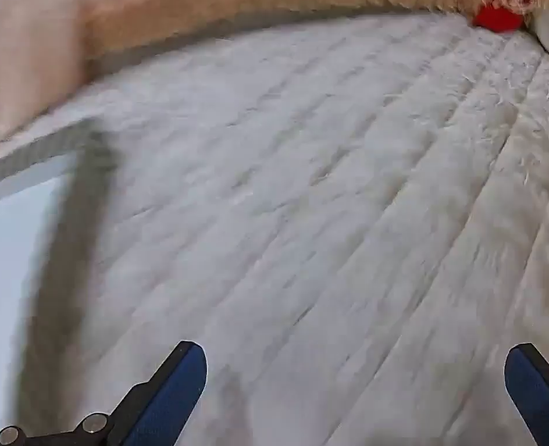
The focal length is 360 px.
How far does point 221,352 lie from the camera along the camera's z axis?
13.3cm

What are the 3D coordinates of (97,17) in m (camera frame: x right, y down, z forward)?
(-0.177, -0.192, 0.270)

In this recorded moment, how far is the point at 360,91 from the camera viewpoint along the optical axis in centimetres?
21.5

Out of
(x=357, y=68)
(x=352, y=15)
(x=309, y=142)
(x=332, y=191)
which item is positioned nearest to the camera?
(x=332, y=191)

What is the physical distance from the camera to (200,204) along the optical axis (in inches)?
7.22

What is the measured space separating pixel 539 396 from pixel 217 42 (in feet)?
1.160

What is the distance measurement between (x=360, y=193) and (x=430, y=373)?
3.44 inches

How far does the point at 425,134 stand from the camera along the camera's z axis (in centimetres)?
18.1

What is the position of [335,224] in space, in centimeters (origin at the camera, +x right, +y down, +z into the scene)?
(2.7, 0.1, 15.6)

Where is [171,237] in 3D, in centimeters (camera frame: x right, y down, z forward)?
(-5.2, 0.7, 17.6)

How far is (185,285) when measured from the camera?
0.513 ft

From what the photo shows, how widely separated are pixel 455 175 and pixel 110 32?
1.061 ft

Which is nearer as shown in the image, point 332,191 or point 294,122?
point 332,191

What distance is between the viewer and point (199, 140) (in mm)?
218

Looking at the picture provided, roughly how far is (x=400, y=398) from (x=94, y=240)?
177 mm

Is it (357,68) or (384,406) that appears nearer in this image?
(384,406)

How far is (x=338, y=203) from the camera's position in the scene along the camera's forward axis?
16.3 cm

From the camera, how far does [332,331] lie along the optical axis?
0.127m

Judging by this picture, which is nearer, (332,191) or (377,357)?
(377,357)

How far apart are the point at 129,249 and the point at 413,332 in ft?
0.466

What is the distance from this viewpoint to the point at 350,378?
115 mm

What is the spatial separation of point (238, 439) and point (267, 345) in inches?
1.48

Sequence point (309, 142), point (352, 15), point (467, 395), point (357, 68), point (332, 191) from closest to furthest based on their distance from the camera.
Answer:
1. point (467, 395)
2. point (332, 191)
3. point (309, 142)
4. point (357, 68)
5. point (352, 15)
